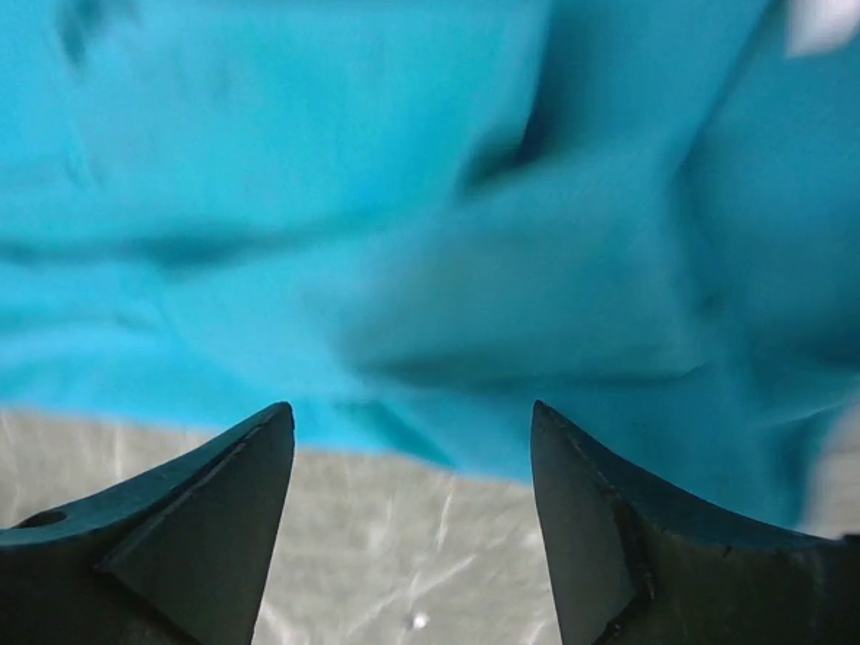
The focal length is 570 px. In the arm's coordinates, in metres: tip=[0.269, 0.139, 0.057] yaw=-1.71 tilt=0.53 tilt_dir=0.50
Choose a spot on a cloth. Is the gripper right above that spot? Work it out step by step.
Cloth: pixel (410, 221)
Where the gripper would land: (449, 360)
Gap right in the image ≈ -0.012 m
Gap up in the image ≈ 0.042 m
Image right, in the arm's axes = (cos(yaw), sin(yaw)) = (cos(-1.71), sin(-1.71)) = (-0.139, -0.990)
Image up, in the arm's axes = (-sin(yaw), cos(yaw)) = (0.990, -0.139)
Move = gap right · image right + gap up · image up = -0.012 · (-0.139, -0.990) + 0.042 · (0.990, -0.139) = (0.043, 0.006) m
Goal = tip + move = (0.269, 0.139) + (0.043, 0.006) = (0.312, 0.145) m
Length of the move = √(0.043² + 0.006²) = 0.043 m
Lined up (within 0.02 m)? 0.043 ≥ 0.02, so no
